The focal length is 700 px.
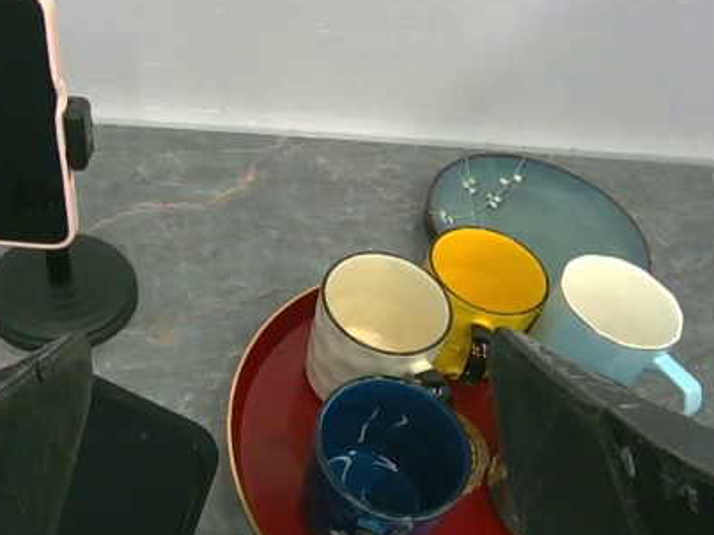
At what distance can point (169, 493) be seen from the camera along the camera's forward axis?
26.7cm

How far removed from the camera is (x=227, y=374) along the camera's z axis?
1.638 ft

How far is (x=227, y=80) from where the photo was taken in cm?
69.6

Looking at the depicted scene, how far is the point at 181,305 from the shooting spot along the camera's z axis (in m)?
0.533

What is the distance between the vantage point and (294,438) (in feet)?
1.546

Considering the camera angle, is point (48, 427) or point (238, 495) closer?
point (48, 427)

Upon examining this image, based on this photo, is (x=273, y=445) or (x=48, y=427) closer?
(x=48, y=427)

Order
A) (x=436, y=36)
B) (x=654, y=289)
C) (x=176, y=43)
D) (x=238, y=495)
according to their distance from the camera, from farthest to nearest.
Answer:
1. (x=436, y=36)
2. (x=176, y=43)
3. (x=654, y=289)
4. (x=238, y=495)

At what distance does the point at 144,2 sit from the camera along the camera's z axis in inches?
24.54

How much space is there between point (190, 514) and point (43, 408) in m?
0.167

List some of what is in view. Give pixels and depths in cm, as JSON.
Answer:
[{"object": "stand", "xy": [61, 298], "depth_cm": 49.0}]

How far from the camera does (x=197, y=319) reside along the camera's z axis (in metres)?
0.527

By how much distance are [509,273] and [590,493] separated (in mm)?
434

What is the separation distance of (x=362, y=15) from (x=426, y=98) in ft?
0.409

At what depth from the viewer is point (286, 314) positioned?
0.522m

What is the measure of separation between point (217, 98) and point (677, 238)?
0.494m

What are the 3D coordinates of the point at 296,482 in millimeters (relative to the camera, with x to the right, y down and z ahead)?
(-39, 139, 447)

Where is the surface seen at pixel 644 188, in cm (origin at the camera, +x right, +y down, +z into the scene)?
(31.3, -8.7, 78.8)
